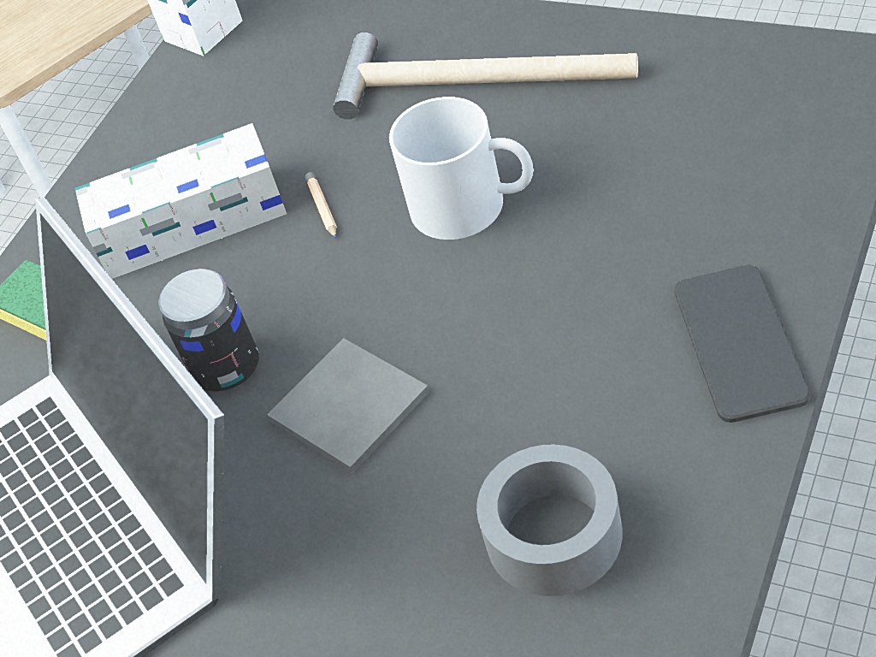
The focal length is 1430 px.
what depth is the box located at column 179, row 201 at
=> 1.37 m
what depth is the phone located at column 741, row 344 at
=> 1.20 m
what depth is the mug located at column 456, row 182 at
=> 1.30 m
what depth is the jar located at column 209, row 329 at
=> 1.22 m
